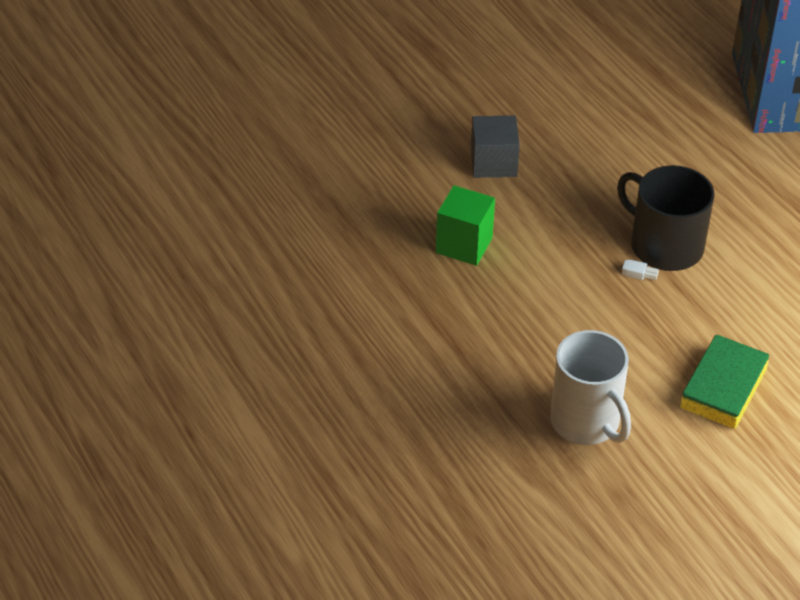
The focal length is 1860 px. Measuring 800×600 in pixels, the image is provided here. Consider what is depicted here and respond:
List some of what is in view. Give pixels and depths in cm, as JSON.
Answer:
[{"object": "plug", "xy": [638, 270], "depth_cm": 217.3}]

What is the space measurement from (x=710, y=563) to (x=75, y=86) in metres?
1.05

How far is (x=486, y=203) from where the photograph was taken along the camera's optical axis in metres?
2.17

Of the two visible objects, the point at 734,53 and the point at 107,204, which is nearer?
the point at 107,204

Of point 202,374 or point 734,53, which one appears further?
point 734,53

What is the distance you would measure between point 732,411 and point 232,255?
2.018 feet

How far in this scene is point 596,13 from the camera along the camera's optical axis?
2520mm

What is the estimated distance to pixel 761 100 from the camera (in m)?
2.32

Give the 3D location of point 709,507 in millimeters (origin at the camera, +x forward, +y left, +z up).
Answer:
(1957, -326, -219)

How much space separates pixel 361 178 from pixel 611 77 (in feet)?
1.24

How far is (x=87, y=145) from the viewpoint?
233.1 cm

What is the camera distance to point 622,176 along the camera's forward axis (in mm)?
2204

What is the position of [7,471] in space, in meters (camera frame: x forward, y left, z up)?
(1.981, 0.418, -0.183)

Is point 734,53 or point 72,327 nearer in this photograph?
point 72,327

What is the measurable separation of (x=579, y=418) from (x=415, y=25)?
736mm

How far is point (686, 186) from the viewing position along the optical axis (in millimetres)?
2201

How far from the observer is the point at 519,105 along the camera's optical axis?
2.39 metres

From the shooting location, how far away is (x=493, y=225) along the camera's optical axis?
224.1 cm
